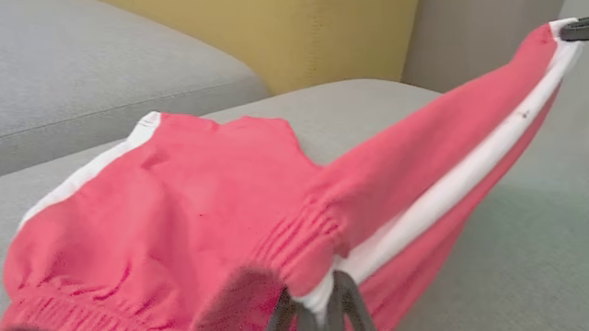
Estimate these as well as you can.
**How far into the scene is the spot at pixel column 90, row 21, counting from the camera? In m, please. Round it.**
It's roughly 0.85 m from the lens.

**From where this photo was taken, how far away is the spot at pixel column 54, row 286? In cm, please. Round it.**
It's roughly 18 cm from the lens.

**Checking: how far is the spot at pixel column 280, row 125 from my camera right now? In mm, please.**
Its depth is about 407 mm.

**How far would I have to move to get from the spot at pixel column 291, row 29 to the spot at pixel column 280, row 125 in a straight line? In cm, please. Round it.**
Close to 41 cm.

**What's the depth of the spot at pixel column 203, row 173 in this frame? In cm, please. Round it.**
The spot at pixel column 203, row 173 sits about 33 cm away.

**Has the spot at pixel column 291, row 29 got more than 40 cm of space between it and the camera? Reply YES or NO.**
YES

